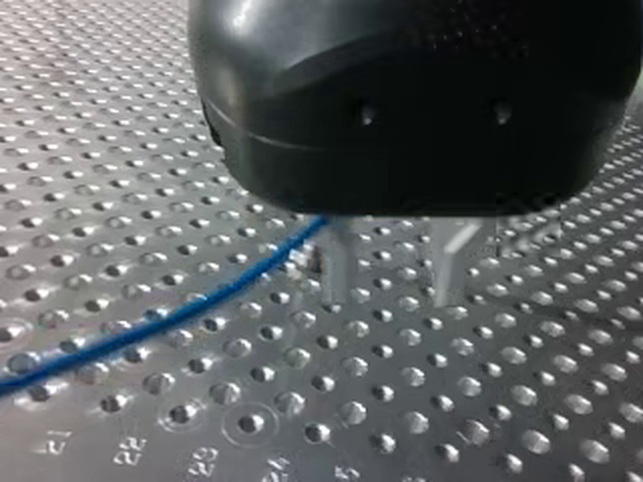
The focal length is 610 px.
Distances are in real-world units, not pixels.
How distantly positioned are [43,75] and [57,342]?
224 millimetres

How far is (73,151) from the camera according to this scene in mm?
295

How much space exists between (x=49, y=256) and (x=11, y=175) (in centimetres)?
6.1

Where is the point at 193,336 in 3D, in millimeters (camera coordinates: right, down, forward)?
(-43, 32, 207)

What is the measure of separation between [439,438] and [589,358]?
0.082 m

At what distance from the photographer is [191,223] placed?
264 mm

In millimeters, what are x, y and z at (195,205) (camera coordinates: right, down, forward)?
(-55, -15, 274)

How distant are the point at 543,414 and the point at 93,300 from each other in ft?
0.519

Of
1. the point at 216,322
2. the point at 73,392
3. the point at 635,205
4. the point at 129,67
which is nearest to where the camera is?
the point at 73,392

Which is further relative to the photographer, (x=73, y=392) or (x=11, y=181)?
(x=11, y=181)

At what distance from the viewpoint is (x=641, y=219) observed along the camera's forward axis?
13.29 inches

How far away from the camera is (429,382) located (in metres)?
0.206

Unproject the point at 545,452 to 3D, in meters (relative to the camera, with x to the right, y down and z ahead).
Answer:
(0.071, 0.067, 0.189)

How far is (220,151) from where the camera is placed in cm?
32.0

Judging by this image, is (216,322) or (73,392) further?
(216,322)

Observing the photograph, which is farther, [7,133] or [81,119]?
[81,119]

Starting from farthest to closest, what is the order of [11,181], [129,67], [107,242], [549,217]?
[129,67], [549,217], [11,181], [107,242]

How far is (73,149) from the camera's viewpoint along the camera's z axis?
0.296 metres

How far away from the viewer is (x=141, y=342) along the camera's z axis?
7.90 inches

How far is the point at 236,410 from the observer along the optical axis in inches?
7.23

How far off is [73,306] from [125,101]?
17.5 centimetres

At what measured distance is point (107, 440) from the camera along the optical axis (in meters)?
0.168

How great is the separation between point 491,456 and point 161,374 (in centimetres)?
10.5
